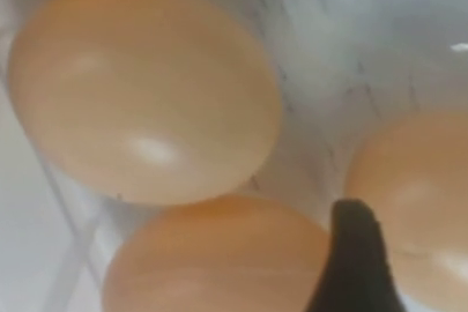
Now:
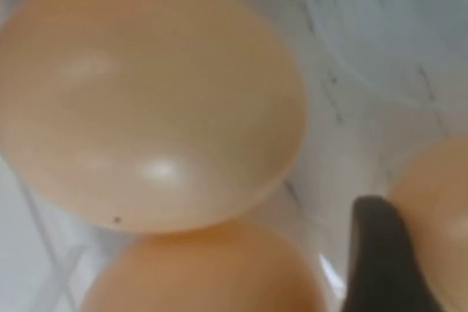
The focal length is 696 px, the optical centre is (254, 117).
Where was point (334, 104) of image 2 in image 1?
[285, 96]
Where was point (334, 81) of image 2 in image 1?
[285, 76]
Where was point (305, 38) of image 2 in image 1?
[259, 39]
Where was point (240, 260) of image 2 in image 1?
[204, 233]
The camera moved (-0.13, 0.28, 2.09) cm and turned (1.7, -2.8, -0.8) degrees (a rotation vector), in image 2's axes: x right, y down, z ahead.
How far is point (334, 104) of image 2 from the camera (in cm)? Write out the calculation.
Match in image 1: (285, 96)
Lens distortion: small
Without the rotation = (285, 96) rotated by (-1.7, 2.8, 0.8) degrees = (319, 117)
Parallax in x = 319 − 334 = -15 px
Pixels from centre = 319 − 254 = 65 px
Depth = (focal length × move right − pixels from centre × move ahead) / parallax = (696 × (-0.13) − 65 × 2.09) / (-15) = (-90.48 − 135.85) / (-15) = -226.33 / (-15) = 15.1 cm
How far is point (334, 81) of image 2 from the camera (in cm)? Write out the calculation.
Match in image 1: (285, 76)
Lens distortion: small
Without the rotation = (285, 76) rotated by (-1.7, 2.8, 0.8) degrees = (320, 97)
Parallax in y = 97 − 81 = 16 px
Pixels from centre = 97 − 117 = -20 px
Depth = (focal length × move down − pixels from centre × move ahead) / parallax = (696 × 0.28 − (-20) × 2.09) / 16 = (194.88 − (-41.8)) / 16 = 236.68 / 16 = 14.8 cm
